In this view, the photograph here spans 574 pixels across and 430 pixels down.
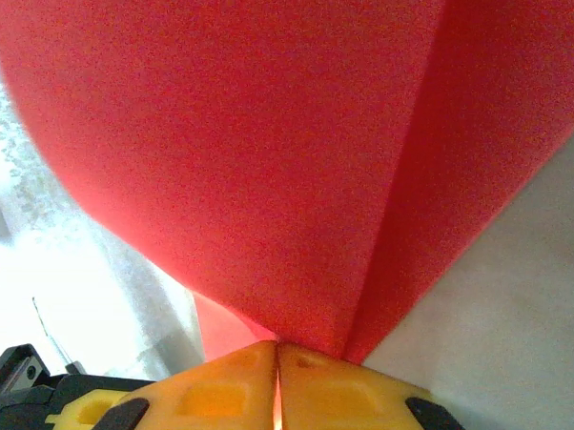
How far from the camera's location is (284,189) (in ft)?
0.223

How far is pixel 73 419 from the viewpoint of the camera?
13.1 centimetres

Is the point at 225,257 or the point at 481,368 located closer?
the point at 481,368

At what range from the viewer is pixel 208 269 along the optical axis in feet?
0.319

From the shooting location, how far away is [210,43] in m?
0.065

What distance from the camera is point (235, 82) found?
0.213 ft

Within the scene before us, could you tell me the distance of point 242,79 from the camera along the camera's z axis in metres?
0.064

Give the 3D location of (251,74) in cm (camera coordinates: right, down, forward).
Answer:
(-0.6, -2.3, 6.2)

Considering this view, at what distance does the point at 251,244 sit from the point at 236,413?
1.28 inches

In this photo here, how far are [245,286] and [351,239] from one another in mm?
36

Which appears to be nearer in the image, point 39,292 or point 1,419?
point 1,419

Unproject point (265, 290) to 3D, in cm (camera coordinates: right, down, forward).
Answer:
(-0.5, 1.7, 8.4)

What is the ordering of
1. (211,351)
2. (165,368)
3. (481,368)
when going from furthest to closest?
1. (165,368)
2. (211,351)
3. (481,368)

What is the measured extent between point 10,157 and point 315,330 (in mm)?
606

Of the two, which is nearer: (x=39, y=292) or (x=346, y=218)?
(x=346, y=218)

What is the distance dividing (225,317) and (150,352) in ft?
0.385

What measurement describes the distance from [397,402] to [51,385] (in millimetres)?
181

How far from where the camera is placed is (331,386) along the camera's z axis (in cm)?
7.0

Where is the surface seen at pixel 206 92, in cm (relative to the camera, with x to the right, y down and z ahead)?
(-1.5, -2.3, 7.0)

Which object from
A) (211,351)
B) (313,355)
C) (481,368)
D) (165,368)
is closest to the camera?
(481,368)

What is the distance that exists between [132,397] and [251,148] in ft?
0.160

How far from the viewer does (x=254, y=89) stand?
0.063 metres

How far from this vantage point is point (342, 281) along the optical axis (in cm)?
6.8
